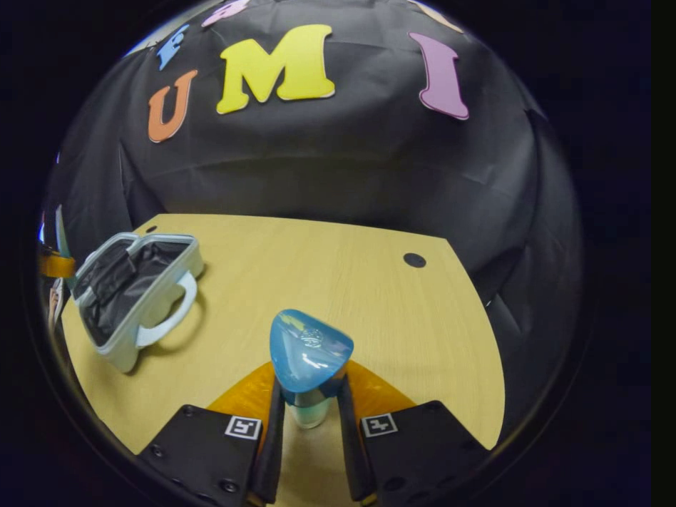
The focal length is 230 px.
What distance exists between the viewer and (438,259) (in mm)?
507

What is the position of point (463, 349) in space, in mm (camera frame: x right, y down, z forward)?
(202, 165, 279)

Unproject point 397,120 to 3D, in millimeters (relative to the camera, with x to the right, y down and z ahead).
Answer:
(157, -365, 444)

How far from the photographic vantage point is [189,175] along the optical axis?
2.099 ft

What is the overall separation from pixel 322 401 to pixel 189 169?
861 mm

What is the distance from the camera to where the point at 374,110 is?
1.418 ft

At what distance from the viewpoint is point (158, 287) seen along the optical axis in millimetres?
251

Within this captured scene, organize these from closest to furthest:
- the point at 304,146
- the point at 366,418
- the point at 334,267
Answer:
the point at 366,418 → the point at 334,267 → the point at 304,146

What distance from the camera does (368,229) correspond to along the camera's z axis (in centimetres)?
61.4

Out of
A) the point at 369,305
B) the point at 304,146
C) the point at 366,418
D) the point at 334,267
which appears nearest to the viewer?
the point at 366,418

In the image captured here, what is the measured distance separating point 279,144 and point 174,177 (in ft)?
1.66

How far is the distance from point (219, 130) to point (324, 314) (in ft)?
2.14

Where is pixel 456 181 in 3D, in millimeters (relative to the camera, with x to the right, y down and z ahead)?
(331, -224, 529)

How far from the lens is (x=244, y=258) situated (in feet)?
1.49

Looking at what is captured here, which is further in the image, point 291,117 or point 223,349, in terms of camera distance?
point 291,117

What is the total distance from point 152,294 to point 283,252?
0.30 metres

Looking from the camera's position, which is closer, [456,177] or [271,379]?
[271,379]

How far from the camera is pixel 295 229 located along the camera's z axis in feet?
1.93

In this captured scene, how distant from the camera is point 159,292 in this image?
25.1cm

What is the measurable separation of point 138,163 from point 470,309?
1.36m

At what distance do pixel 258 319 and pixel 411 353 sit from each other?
0.24 metres

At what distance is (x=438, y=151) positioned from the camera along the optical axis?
1.595 ft

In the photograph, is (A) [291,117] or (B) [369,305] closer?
(B) [369,305]
